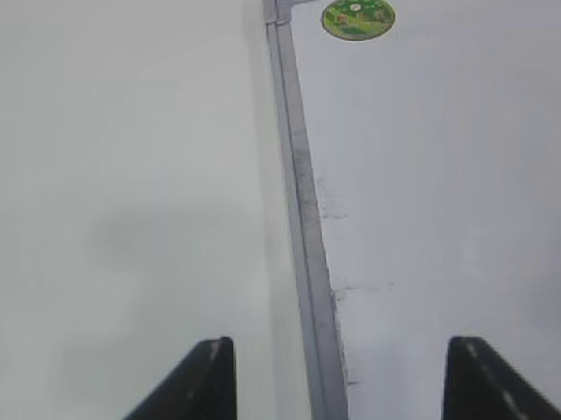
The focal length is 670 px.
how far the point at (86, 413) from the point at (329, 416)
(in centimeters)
Around 11.5 centimeters

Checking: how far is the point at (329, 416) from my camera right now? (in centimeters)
Around 31.1 centimeters

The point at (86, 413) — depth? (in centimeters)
Around 32.7 centimeters

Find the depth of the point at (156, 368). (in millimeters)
Around 337 millimeters

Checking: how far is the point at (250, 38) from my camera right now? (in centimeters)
Around 49.1 centimeters

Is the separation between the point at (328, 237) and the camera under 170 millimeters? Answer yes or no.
No

